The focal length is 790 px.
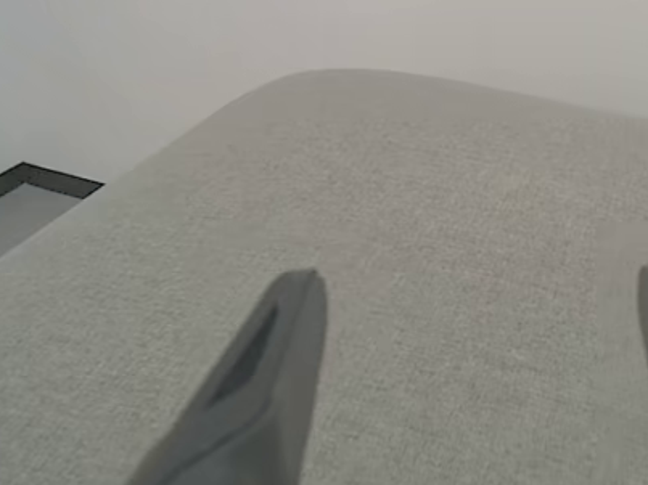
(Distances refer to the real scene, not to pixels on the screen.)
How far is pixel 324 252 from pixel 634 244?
0.14 metres

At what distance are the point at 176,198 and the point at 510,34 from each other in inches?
17.42

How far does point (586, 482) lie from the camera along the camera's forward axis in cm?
25.1

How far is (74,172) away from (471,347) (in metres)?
0.90

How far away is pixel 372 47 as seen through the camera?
2.635 ft

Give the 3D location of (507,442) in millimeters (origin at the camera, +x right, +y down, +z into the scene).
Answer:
(61, 67, 265)

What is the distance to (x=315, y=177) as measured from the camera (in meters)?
0.41

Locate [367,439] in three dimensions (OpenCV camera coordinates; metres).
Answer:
(0.015, 0.065, 0.273)

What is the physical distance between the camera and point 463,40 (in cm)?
75.6

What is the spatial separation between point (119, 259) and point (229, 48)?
0.56 m

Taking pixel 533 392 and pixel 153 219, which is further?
pixel 153 219

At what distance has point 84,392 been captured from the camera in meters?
0.31

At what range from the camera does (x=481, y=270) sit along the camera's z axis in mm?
329

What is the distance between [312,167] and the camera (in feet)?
1.36

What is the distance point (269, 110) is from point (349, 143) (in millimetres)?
69

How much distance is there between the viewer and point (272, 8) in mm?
829

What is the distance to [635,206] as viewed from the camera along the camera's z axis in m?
0.36

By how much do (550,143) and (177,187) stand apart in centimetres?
19.5

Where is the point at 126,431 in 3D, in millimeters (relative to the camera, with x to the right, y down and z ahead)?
(-65, 63, 292)
